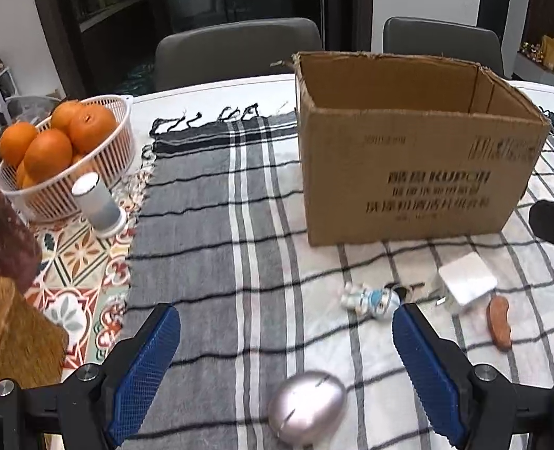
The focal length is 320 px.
distance from camera to the silver egg @ (x=309, y=407):
20.4 cm
extra camera distance the small white cylinder @ (x=97, y=204) compared to the spot at (x=263, y=410):
11.0 cm
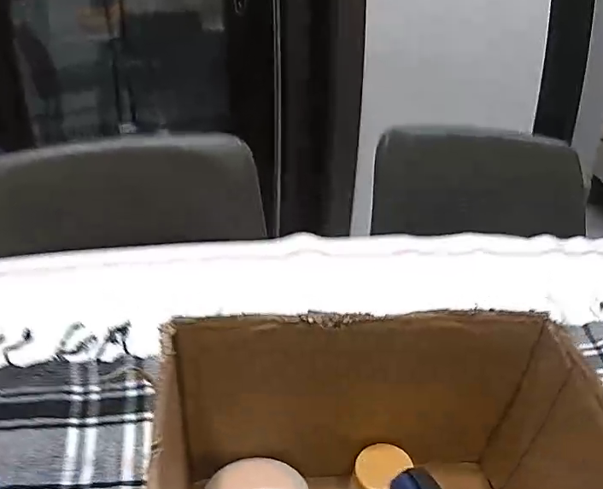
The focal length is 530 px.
distance from camera to the plaid cloth @ (x=63, y=434):
36.4 cm
extra camera distance the spot at (x=276, y=212) compared to the bench @ (x=371, y=255):
109.6 cm
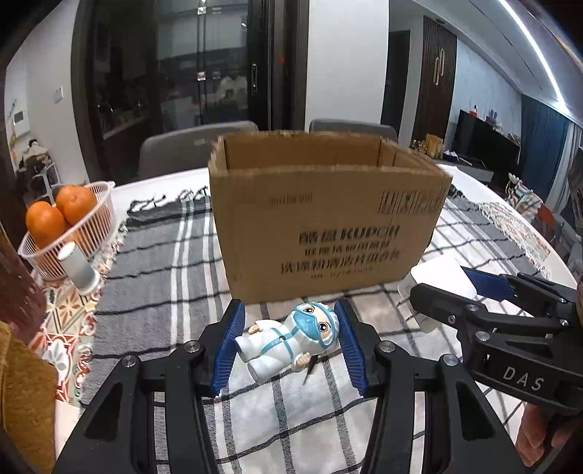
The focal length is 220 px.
distance from camera to the open cardboard box @ (x=324, y=222):
18.5 cm
extra camera distance the spot at (x=136, y=197) compared to the blue mask @ (x=309, y=326):
35.5 cm
